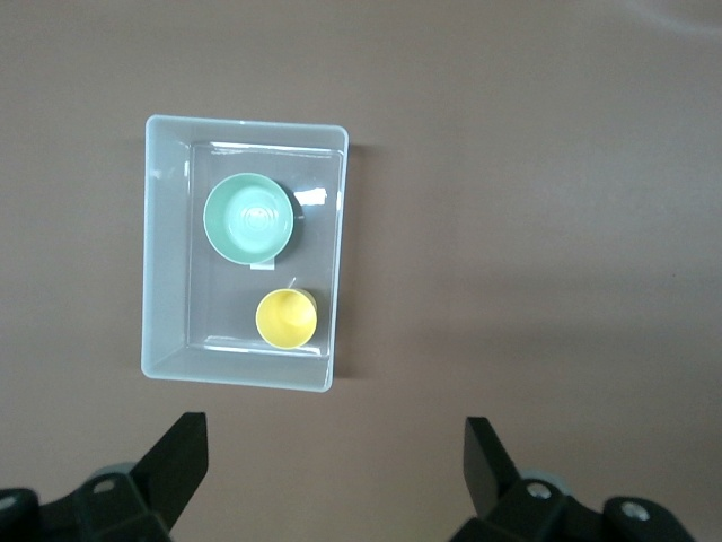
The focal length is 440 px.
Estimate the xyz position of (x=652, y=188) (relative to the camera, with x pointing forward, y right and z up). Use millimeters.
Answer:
(605, 402, 123)

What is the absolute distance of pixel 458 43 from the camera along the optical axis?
0.594 meters

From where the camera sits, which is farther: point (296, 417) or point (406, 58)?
point (296, 417)

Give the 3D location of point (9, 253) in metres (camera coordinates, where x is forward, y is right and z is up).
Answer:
(0.639, -0.523, 0.033)

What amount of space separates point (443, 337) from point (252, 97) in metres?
0.434

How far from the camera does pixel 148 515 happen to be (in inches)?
3.45

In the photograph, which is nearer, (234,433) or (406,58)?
(406,58)

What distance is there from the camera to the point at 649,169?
603mm

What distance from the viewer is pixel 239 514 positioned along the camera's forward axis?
0.669 meters

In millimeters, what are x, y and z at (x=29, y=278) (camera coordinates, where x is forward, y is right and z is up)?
(642, -496, -4)

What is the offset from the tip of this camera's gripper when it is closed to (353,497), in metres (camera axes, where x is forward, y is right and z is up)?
(0.496, -0.006, -0.274)

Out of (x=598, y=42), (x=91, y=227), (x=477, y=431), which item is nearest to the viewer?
(x=477, y=431)

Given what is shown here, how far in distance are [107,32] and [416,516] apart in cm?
83.3

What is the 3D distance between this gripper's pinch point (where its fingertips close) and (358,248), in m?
0.472

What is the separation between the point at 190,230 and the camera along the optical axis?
2.067 ft

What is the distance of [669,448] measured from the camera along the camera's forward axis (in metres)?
0.640

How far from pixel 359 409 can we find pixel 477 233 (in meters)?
0.309

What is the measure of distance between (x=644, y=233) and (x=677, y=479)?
370 millimetres

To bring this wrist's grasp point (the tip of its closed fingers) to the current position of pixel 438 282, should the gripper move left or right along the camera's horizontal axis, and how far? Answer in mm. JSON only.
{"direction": "right", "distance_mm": 116}

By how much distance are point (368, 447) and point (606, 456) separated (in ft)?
1.161

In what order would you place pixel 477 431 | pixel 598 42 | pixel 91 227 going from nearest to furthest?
pixel 477 431 → pixel 598 42 → pixel 91 227

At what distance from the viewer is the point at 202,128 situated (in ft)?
1.775

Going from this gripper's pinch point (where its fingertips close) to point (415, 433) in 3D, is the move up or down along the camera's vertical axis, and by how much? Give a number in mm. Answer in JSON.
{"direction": "down", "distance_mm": 171}

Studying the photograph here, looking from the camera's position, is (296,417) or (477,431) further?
(296,417)

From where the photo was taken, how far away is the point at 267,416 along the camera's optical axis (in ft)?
2.141

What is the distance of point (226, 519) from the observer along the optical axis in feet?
2.199

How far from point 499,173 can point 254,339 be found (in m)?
0.424
